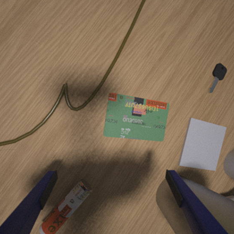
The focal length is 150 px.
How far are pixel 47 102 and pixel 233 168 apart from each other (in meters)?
0.279

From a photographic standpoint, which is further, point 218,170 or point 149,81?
point 218,170

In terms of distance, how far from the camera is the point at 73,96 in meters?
0.168

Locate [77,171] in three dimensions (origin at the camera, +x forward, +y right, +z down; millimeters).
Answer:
(177, -47, 65)

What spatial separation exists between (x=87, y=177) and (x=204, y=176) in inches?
7.25

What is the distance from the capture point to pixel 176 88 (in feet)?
0.674

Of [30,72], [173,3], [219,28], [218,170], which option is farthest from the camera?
[218,170]

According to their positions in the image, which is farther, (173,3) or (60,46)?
(173,3)

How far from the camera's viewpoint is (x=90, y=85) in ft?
0.565

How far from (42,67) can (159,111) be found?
0.150 m

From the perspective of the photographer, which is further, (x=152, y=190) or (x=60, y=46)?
(x=152, y=190)

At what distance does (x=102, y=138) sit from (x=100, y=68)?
0.083 m

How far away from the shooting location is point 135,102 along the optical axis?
0.621ft

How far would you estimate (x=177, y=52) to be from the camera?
201mm

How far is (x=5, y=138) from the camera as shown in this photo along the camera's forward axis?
0.153 metres

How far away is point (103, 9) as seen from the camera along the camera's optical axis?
0.169 metres

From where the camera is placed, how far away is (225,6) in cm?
21.7

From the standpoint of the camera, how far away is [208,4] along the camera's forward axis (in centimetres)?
20.8

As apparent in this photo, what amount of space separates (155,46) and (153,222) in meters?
0.245

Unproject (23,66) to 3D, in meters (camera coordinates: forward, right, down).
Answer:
(0.152, -0.095, -0.052)

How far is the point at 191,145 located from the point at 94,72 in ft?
0.560

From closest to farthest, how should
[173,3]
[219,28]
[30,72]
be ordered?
[30,72], [173,3], [219,28]

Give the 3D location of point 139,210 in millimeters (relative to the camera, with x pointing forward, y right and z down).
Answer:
(207, 31, 130)
